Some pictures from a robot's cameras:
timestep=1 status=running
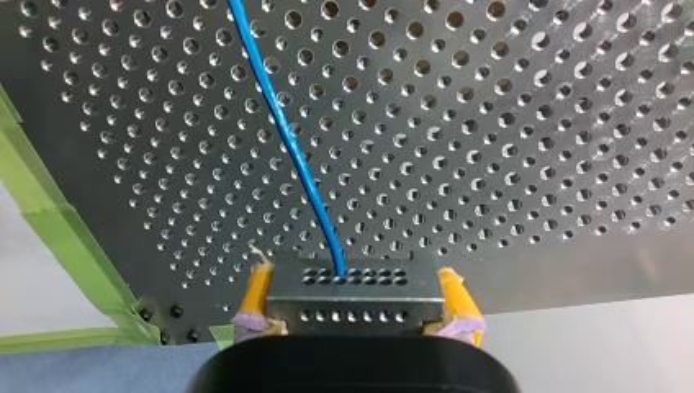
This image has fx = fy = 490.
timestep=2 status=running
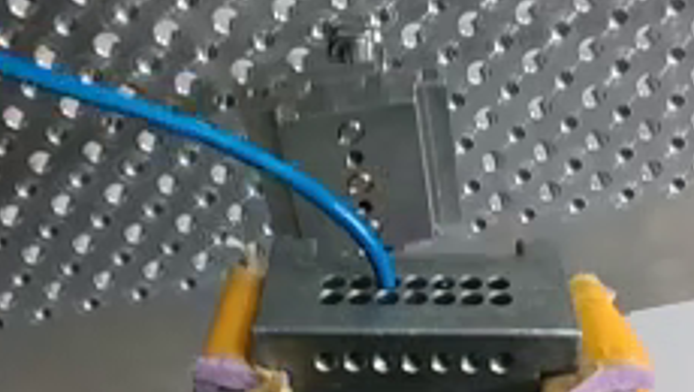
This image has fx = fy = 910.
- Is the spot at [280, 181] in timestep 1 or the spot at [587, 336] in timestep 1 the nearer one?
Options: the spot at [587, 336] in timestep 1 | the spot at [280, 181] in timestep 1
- the spot at [280, 181] in timestep 1
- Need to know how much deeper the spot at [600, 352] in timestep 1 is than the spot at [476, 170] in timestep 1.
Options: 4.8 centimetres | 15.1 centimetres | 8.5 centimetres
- 8.5 centimetres
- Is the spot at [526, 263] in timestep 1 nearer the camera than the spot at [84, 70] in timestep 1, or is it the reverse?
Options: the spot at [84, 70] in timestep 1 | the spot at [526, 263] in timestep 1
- the spot at [84, 70] in timestep 1
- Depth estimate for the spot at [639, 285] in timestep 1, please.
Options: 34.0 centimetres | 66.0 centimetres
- 34.0 centimetres
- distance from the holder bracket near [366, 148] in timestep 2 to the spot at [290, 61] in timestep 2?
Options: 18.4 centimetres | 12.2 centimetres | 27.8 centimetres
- 12.2 centimetres
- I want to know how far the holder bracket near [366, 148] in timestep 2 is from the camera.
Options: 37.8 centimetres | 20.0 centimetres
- 20.0 centimetres
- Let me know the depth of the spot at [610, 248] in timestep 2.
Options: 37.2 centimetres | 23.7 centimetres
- 37.2 centimetres
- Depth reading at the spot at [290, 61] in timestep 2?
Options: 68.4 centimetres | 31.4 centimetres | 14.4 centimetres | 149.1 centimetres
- 31.4 centimetres
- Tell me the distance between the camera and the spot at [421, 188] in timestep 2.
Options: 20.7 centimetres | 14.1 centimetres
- 20.7 centimetres
